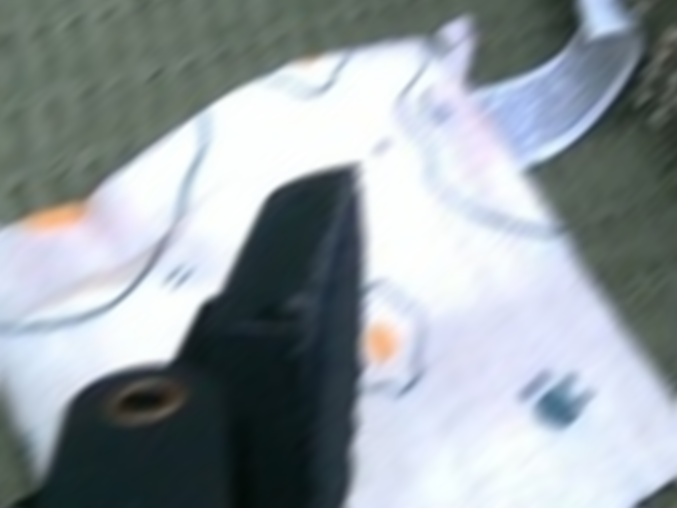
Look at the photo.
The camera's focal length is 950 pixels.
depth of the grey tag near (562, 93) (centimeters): 29.5
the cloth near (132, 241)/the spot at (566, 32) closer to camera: cloth near (132, 241)
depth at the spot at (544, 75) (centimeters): 29.2
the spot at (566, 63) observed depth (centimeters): 29.0
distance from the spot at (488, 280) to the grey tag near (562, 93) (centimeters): 7.8
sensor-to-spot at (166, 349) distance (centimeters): 24.7
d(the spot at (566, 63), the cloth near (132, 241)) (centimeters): 14.3
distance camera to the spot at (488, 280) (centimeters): 25.5
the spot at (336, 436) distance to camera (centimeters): 8.6
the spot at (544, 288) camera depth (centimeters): 25.4
